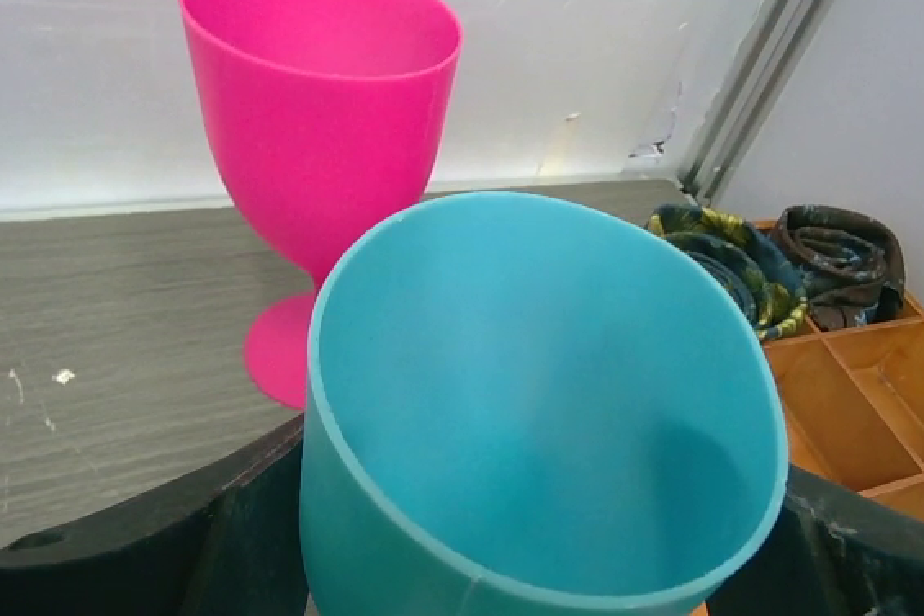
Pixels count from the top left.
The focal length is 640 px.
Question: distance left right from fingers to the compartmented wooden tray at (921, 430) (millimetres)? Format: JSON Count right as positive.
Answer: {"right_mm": 238}

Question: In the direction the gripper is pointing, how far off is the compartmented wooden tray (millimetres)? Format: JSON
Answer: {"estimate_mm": 118}

